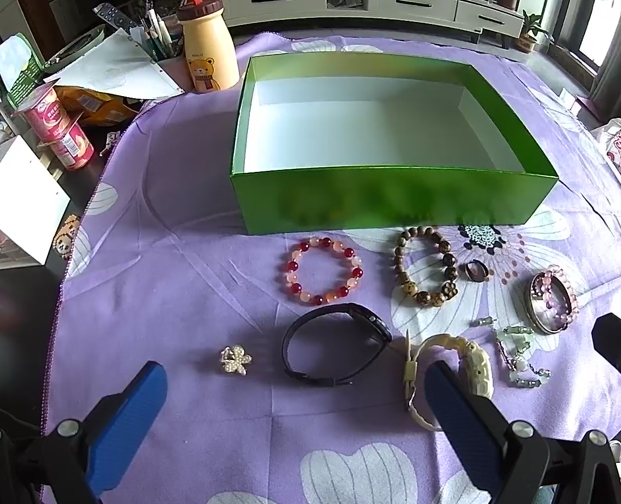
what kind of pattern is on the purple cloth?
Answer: big pale flowers
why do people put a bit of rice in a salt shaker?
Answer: the rice soaks up moisture so the salt doesn't clump.
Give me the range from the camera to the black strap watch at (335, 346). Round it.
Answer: about 8 inches
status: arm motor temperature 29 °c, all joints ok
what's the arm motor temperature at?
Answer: the arm motor temperature is 29 °c.
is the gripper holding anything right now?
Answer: no, the gripper is open and isn't holding anything.
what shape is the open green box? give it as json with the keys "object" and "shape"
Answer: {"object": "green box", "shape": "rectangular"}
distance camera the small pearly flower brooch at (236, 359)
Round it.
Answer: about 8 inches
